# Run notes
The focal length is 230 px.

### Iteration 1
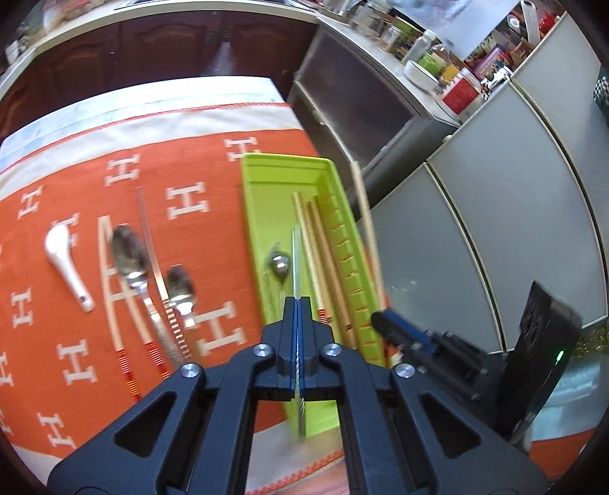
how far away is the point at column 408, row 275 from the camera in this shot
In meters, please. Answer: 0.661 m
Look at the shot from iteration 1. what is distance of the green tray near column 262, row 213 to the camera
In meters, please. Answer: 0.281 m
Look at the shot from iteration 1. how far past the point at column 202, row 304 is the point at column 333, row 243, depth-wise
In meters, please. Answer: 0.077 m

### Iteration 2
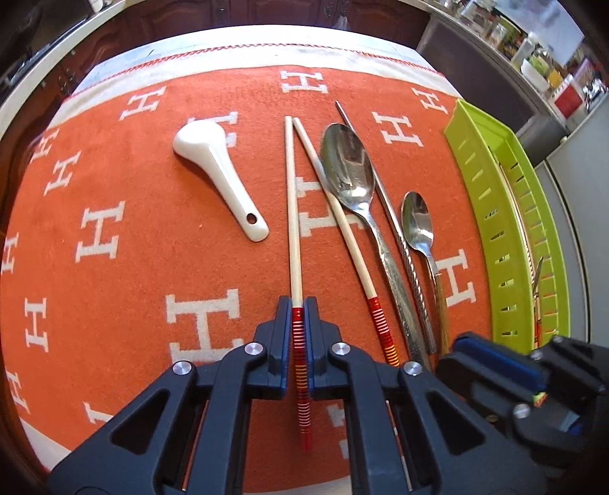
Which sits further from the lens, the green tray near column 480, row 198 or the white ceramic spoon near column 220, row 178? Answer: The green tray
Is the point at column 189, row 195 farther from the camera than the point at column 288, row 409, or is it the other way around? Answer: The point at column 189, row 195
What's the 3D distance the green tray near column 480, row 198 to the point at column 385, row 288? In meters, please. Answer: 0.135 m

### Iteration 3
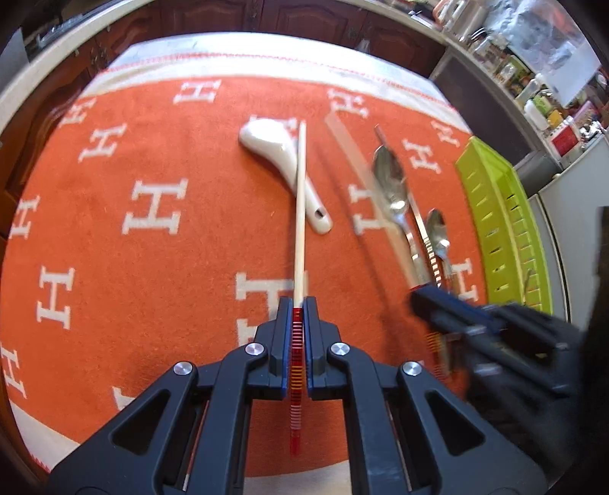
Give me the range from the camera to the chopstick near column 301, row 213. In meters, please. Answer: 0.156 m

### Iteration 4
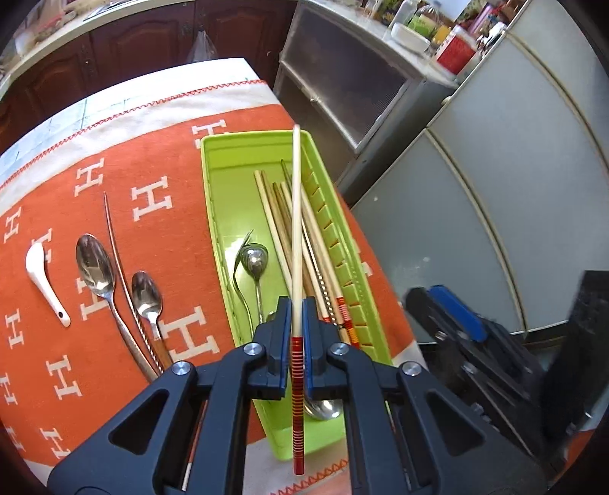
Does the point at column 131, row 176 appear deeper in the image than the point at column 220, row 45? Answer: Nope
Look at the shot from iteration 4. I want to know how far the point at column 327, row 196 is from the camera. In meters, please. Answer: 0.229 m
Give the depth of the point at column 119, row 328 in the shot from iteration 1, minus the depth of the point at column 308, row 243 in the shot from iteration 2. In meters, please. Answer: 0.025 m
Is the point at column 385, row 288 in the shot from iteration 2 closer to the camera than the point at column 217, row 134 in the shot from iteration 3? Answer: Yep
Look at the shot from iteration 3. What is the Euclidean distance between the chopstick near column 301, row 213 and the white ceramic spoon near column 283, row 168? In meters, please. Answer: 0.041 m
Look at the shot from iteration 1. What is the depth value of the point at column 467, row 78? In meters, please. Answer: 0.396 m
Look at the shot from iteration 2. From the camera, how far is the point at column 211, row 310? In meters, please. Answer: 0.124 m
